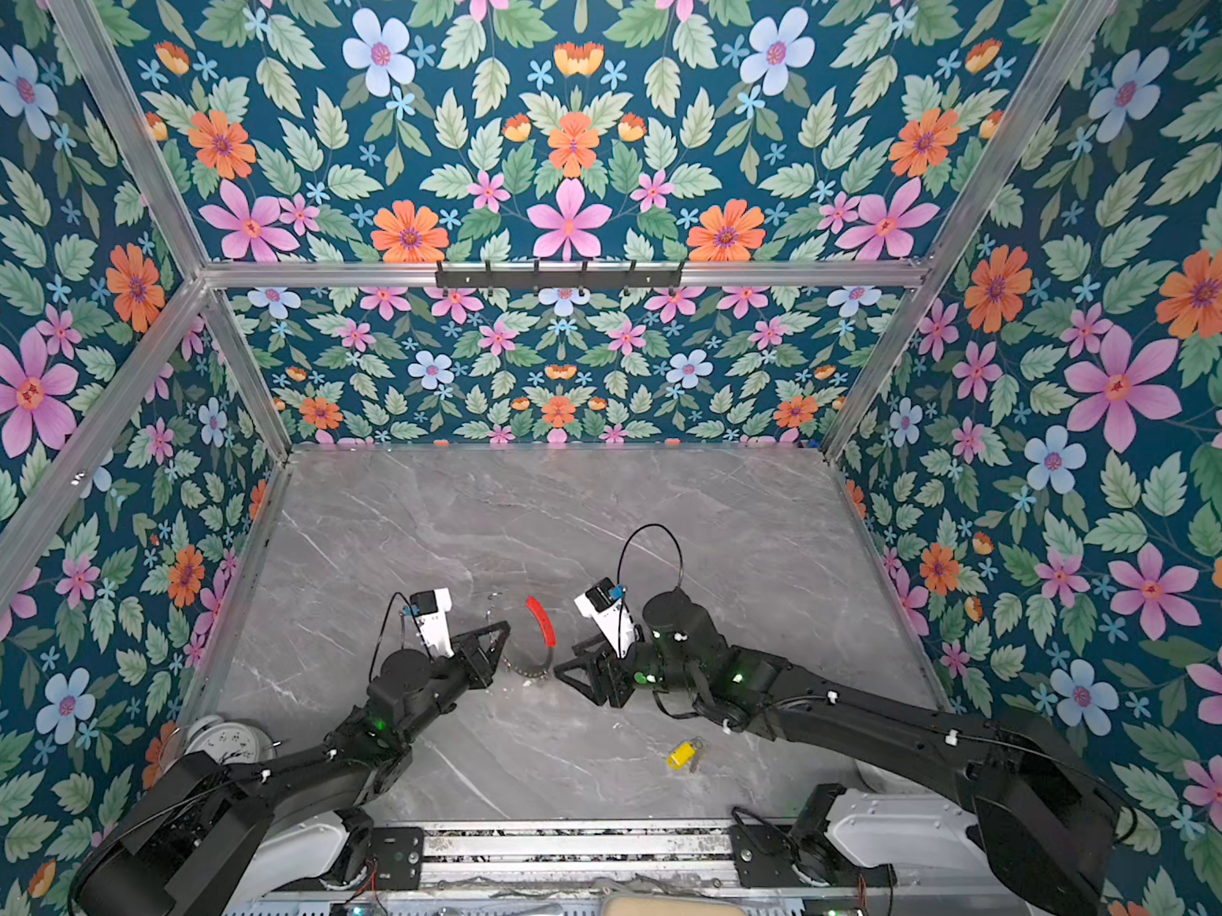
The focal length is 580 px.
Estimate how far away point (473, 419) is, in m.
1.22
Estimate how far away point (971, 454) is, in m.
0.89
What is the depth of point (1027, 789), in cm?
41.9
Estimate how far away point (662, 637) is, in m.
0.63
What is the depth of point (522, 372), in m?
1.13
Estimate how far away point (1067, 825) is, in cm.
41.9
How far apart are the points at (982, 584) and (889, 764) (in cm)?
54.3
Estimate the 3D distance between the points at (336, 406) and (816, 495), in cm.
98.8
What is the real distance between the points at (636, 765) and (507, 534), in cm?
45.2
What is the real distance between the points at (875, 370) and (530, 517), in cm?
70.7
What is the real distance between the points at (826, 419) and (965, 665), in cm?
53.6
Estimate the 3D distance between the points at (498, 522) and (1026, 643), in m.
0.83
